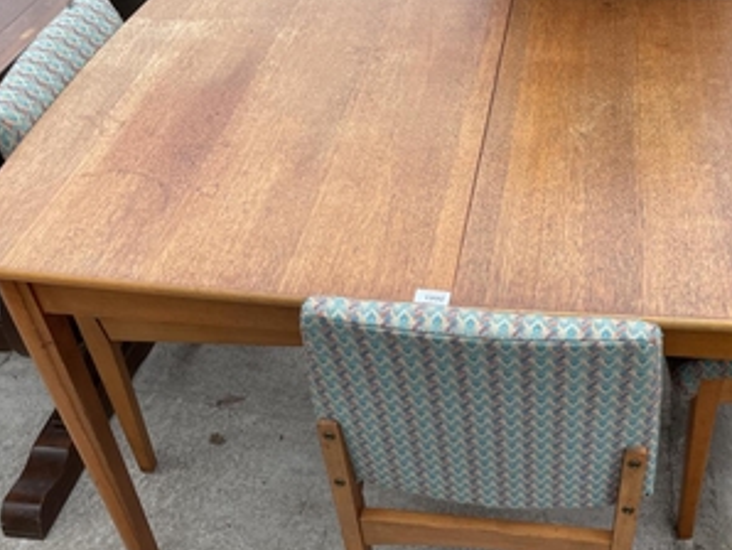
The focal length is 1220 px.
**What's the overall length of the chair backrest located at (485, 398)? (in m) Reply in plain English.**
The actual length of the chair backrest located at (485, 398) is close to 0.40m.

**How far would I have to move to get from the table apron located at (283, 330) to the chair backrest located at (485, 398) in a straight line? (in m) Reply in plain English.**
From the table apron located at (283, 330) to the chair backrest located at (485, 398) it is 0.32m.

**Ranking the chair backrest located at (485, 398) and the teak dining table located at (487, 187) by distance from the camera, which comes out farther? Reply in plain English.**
Checking the chair backrest located at (485, 398) against the teak dining table located at (487, 187), the farther from the camera turns out to be the teak dining table.

